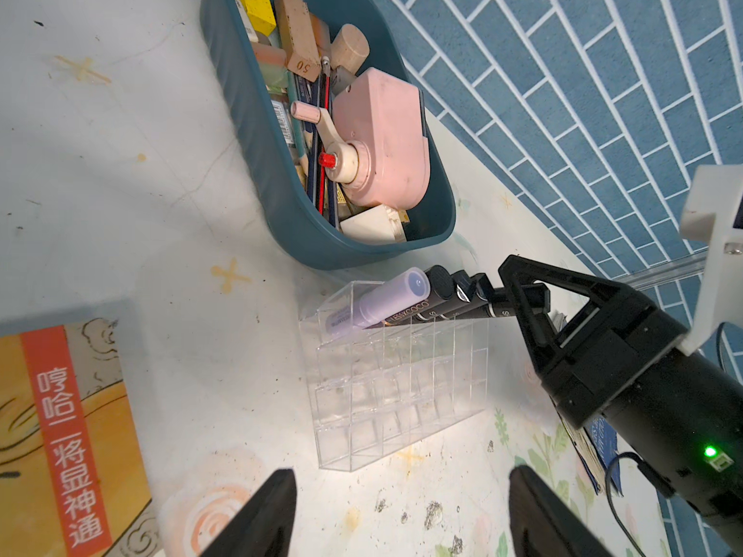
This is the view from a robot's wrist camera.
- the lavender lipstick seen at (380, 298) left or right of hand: left
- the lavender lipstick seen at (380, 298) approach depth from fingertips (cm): 9.1
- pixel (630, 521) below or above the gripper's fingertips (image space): below
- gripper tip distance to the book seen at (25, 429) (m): 0.143
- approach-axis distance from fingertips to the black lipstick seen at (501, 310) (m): 0.121
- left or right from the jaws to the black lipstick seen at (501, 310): right
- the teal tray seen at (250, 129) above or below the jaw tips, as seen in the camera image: above
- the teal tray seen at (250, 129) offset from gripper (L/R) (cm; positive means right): -9.8
